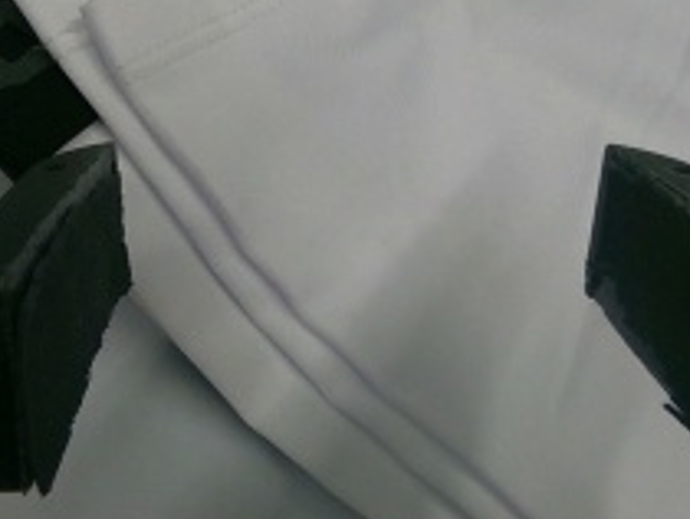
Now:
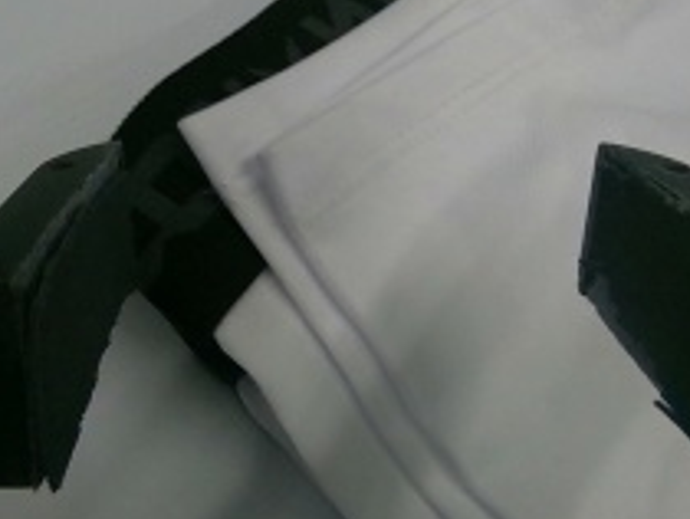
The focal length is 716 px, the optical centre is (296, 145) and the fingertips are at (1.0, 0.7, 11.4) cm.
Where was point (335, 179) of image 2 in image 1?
[170, 39]
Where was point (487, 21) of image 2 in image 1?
out of view
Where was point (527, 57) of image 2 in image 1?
out of view
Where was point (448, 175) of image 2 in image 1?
[290, 42]
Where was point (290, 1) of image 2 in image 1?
out of view
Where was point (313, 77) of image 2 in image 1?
out of view
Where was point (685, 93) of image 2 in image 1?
out of view
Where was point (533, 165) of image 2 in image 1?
[376, 35]
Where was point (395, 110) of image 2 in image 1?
out of view
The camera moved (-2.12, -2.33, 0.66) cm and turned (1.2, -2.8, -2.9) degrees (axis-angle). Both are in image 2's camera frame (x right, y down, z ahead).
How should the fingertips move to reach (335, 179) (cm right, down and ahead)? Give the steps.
Same point in image 1: (170, 39)
Lens distortion: small
Without the rotation = (170, 39) rotated by (-1.2, 2.8, 2.9) degrees = (211, 50)
Parallax in y = 50 − 179 = -129 px
Pixels from centre = 50 − 145 = -95 px
Depth = (focal length × move down − pixels from centre × move ahead) / parallax = (716 × (-2.33) − (-95) × 0.66) / (-129) = (-1668.28 − (-62.7)) / (-129) = -1605.58 / (-129) = 12.4 cm
Right of the camera = (x − centre x) × depth / focal length = (335 − 296) × 12.4 / 716 = 0.7 cm
Down from the camera = (y − centre y) × depth / focal length = (179 − 145) × 12.4 / 716 = 0.6 cm
Offset = (right, down, depth) − fingertips = (0.7, 0.6, 12.4) − (1.0, 0.7, 11.4) = (-0.3, -0.1, 1.0) cm
Between the fingers? maybe
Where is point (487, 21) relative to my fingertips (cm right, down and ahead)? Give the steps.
Same point in image 1: out of view, so can't triangulate
Depth ≈ 16.7 cm
Right of the camera = (x − centre x) × depth / focal length = (487 − 296) × 16.7 / 716 = 4.5 cm
Down from the camera = (y − centre y) × depth / focal length = (21 − 145) × 16.7 / 716 = -2.9 cm
Offset = (right, down, depth) − fingertips = (4.5, -2.9, 16.7) − (1.0, 0.7, 11.4) = (3.5, -3.6, 5.3) cm
Between the fingers? no
